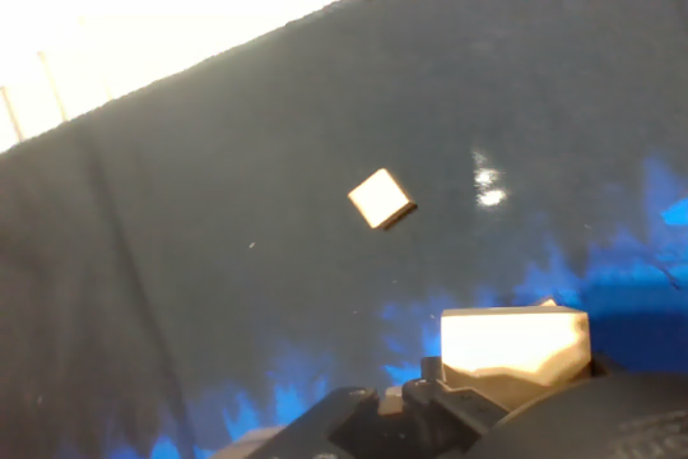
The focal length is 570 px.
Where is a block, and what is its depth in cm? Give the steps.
Pixel: (380, 199)
Edge pixels: (366, 181), (395, 219)
Apparent size = √((395 - 366)² + (219 - 181)²) = 48 px
Real size ≈ 3.3 cm
Distance from the camera = focal length × real size / apparent size = 570 × 3.3 / 48 = 39.2 cm
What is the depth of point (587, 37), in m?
0.395
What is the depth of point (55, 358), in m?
0.471
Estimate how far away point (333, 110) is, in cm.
42.7
